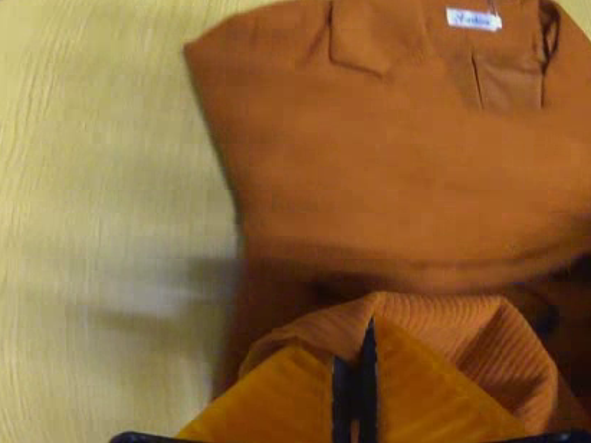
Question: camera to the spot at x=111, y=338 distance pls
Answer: 24.3 centimeters

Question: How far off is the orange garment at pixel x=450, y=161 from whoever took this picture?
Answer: 27.9 centimeters

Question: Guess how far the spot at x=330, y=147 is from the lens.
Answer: 26.7 centimeters

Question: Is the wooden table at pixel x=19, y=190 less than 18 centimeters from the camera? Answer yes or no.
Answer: no

